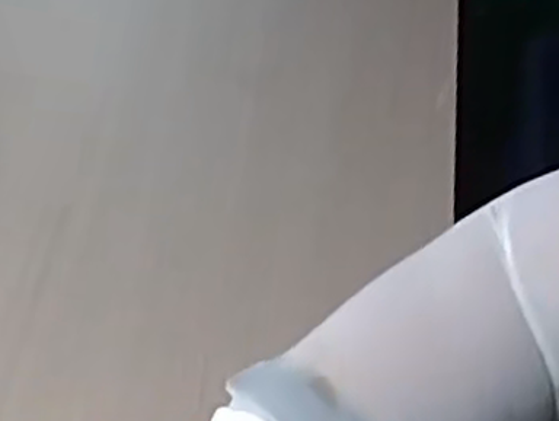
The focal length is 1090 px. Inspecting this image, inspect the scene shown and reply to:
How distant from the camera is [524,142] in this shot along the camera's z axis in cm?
115.6

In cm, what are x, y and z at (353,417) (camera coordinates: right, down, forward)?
(2.5, 7.1, 37.3)

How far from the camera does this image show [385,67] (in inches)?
24.68

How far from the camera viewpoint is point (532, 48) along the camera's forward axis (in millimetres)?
1103

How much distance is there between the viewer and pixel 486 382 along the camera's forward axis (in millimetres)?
395

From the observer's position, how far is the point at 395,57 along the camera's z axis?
640mm

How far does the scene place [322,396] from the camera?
1.239ft

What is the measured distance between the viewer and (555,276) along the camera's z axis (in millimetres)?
386

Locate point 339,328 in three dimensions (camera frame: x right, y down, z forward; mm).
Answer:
(22, 44, 403)

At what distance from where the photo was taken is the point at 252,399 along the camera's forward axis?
1.225 feet

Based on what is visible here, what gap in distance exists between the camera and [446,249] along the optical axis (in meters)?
0.429
